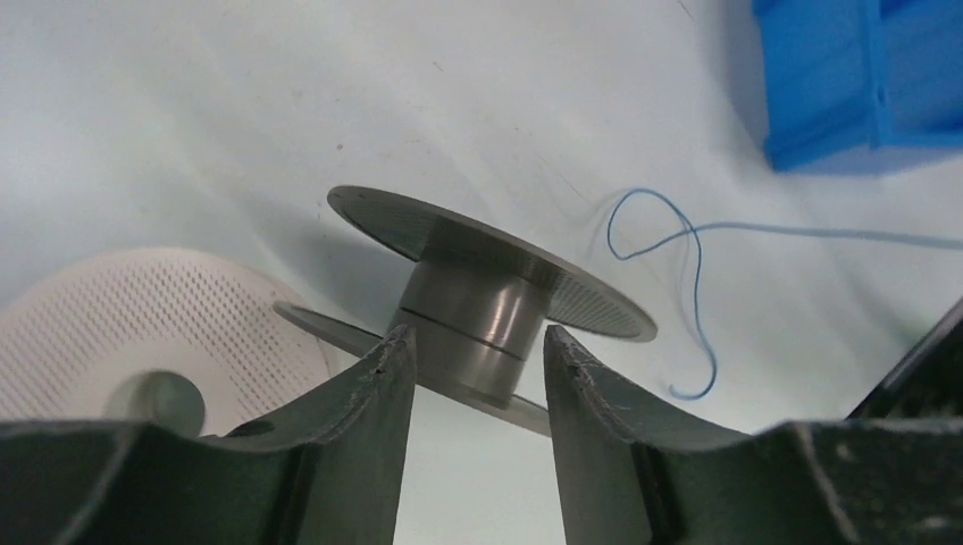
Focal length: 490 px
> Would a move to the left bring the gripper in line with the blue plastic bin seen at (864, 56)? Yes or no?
No.
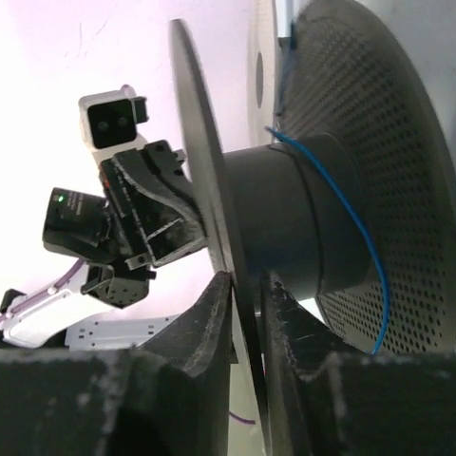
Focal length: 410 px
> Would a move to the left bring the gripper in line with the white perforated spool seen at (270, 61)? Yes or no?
No.
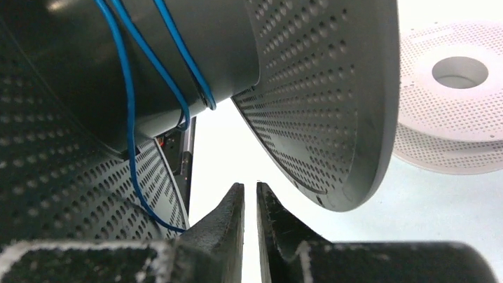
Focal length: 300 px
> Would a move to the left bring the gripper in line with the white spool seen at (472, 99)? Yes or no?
No.
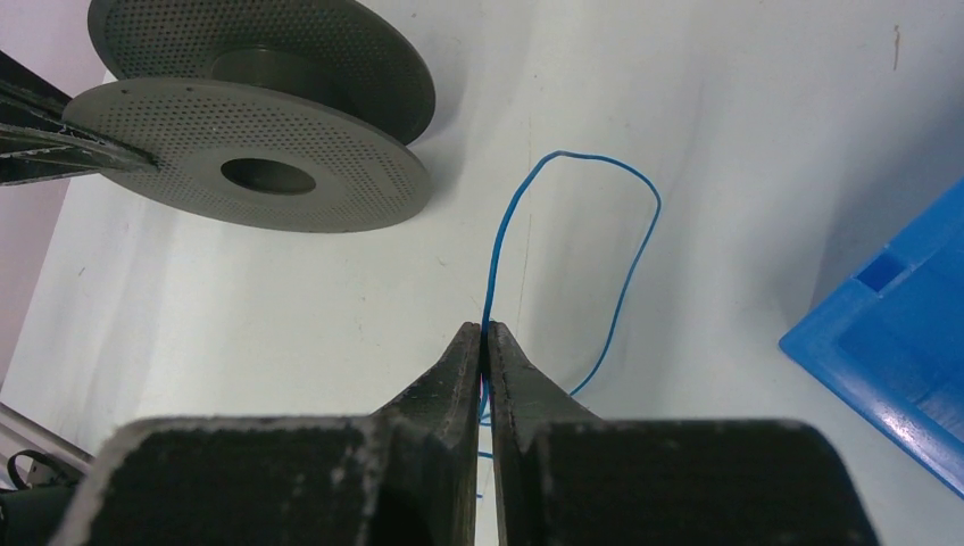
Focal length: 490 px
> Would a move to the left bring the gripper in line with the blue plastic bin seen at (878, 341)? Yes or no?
No.
